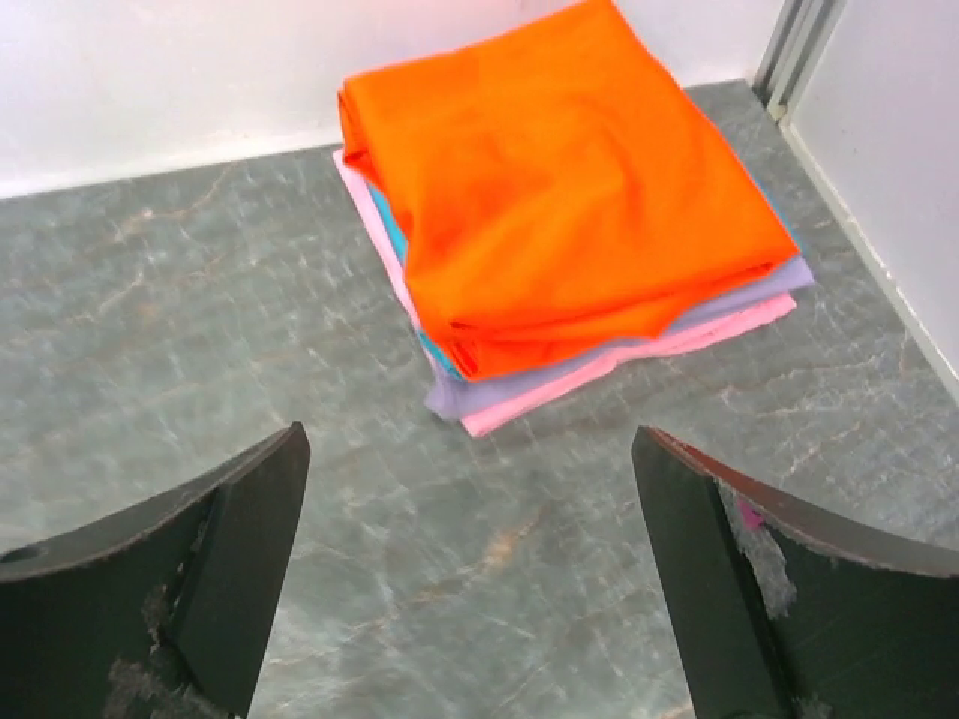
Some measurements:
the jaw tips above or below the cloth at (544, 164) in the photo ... below
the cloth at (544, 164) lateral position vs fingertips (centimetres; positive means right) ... +4.3
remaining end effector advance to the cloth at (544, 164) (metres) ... 0.225
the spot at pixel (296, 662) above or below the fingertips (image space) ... below
